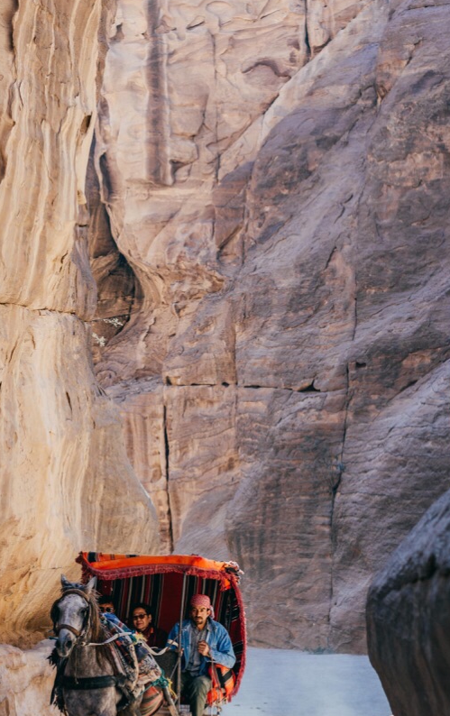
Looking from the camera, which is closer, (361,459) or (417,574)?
(417,574)

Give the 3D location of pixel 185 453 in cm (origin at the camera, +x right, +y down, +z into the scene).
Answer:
(-91, 217, 2614)

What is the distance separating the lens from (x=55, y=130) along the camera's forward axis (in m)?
11.4

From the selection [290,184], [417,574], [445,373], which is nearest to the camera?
[417,574]

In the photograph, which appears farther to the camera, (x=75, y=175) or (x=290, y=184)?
(x=290, y=184)

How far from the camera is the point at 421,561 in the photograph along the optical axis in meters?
3.46

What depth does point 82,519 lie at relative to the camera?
12702 millimetres

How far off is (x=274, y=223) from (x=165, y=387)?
4.65 m

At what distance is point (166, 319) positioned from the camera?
2913cm

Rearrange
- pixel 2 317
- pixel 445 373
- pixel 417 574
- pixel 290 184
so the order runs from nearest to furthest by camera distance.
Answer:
pixel 417 574
pixel 2 317
pixel 445 373
pixel 290 184

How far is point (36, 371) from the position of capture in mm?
11412

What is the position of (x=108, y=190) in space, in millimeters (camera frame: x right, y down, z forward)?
(-3037, -4371, 29543)

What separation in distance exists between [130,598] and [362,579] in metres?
9.36

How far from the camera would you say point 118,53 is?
1165 inches

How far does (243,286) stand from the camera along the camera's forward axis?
24585 mm

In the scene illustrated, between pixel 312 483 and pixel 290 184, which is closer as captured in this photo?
pixel 312 483

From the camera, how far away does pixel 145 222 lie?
95.8ft

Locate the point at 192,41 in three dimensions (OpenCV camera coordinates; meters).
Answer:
(-0.84, -8.22, 29.38)

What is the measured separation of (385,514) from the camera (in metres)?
19.3

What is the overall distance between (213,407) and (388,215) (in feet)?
20.8

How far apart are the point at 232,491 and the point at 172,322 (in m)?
5.77

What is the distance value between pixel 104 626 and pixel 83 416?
3.97 m

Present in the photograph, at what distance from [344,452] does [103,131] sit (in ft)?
41.4
